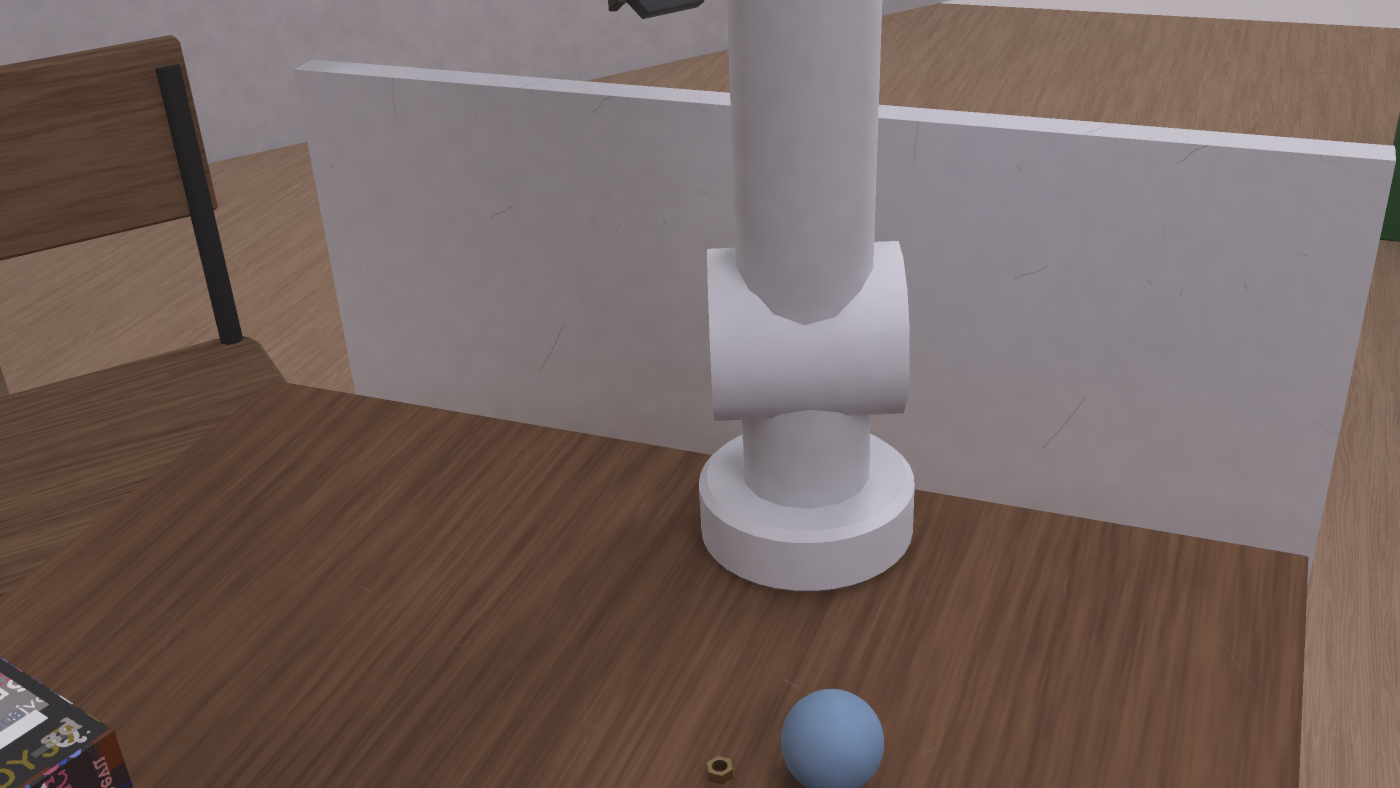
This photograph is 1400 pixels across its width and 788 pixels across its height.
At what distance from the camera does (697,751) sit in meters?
0.58

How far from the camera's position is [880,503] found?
0.67 meters

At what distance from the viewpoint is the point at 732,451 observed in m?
0.71

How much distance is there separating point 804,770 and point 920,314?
32.1cm

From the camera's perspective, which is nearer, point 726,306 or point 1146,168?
point 726,306

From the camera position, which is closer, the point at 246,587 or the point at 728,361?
the point at 728,361

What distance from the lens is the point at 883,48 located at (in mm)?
4338

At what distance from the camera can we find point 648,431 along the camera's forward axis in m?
0.90

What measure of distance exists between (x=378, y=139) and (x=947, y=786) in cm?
52.1

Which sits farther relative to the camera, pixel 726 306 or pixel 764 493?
pixel 764 493

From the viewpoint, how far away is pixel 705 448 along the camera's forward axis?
0.89 meters

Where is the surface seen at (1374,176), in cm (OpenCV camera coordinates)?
(31.4, -10.1, 67.1)

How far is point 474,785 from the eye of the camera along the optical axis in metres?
0.57

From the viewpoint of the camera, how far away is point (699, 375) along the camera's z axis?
0.87 meters

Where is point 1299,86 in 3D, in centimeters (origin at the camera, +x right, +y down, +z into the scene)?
(161.1, -82.6, 387.5)

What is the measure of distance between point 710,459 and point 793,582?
0.08 meters

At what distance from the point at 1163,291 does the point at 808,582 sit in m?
0.24
